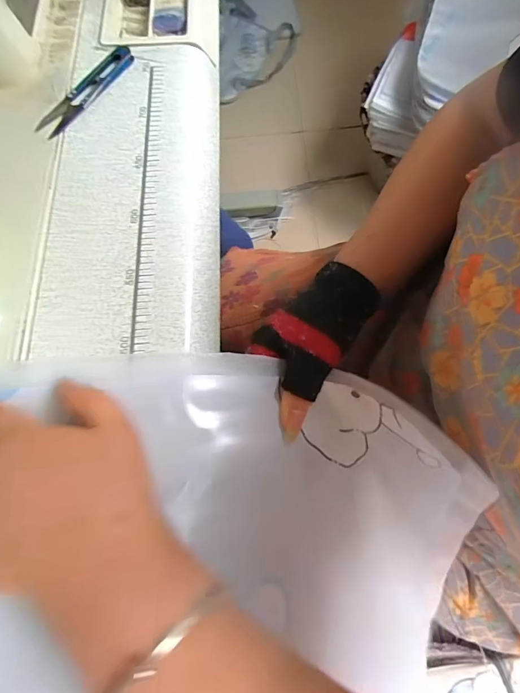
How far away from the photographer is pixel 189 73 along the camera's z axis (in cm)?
33.5

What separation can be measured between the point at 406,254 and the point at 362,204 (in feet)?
2.923

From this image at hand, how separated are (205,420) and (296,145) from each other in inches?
44.79

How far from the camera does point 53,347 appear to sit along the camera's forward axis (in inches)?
11.27

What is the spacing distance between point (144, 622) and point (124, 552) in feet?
0.092

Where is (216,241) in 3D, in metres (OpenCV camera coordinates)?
(-0.034, -0.088, 0.320)

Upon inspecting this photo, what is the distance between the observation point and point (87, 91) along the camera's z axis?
324mm

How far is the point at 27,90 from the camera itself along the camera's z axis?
1.095 ft

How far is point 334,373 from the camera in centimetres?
29.8

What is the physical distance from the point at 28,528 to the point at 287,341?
0.563ft

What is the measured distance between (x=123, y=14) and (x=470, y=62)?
665mm

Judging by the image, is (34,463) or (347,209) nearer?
(34,463)

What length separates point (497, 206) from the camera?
199 millimetres

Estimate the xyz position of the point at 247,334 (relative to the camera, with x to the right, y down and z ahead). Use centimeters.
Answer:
(-1.1, -1.7, 44.3)

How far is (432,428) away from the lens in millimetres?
263

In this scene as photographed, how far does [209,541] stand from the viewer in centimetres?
26.6

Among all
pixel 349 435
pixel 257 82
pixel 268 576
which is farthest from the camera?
pixel 257 82

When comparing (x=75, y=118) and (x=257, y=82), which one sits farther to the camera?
(x=257, y=82)

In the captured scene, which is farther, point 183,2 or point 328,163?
point 328,163

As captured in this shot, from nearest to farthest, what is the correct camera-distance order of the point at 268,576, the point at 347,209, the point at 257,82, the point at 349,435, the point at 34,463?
the point at 34,463
the point at 268,576
the point at 349,435
the point at 347,209
the point at 257,82

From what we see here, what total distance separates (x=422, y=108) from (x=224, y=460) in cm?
73.8

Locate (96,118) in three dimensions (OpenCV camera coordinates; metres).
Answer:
(-0.135, -0.193, 0.324)

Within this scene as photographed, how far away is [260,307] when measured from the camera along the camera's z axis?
43.7cm
